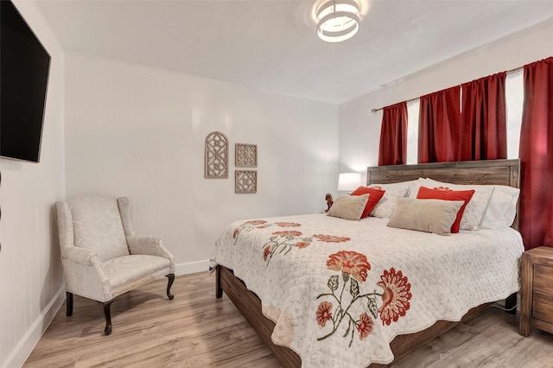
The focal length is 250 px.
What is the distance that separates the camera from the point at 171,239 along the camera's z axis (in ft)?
10.5

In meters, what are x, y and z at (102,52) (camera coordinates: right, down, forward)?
(-1.87, -1.42, 2.70)

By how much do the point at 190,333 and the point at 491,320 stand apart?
2.50 m

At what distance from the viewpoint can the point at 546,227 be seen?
2.16m

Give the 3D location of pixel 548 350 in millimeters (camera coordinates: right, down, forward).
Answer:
(1892, 1158, 1748)

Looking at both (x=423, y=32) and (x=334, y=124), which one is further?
(x=334, y=124)

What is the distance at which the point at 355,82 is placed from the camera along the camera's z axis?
3.49 meters

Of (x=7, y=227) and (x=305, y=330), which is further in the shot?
(x=7, y=227)

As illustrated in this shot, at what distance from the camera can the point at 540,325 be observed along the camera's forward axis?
1.84 meters

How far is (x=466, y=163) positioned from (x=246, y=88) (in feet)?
9.50

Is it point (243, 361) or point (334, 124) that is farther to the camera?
point (334, 124)

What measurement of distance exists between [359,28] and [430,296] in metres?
2.20

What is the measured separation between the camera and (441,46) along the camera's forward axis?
8.39ft

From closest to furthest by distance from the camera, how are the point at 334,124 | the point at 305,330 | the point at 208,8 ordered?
the point at 305,330 → the point at 208,8 → the point at 334,124

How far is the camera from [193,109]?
130 inches

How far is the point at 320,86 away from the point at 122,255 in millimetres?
3277

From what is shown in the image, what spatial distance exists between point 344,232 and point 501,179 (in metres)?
1.66

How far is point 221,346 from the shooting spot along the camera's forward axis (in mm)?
1797

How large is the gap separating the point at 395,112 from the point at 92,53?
376 cm

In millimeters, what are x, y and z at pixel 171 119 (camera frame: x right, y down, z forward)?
(-1334, -818, 3191)

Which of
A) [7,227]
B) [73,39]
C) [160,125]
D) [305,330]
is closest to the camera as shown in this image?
[305,330]

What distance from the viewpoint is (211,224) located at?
11.3 feet

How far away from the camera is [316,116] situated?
432cm
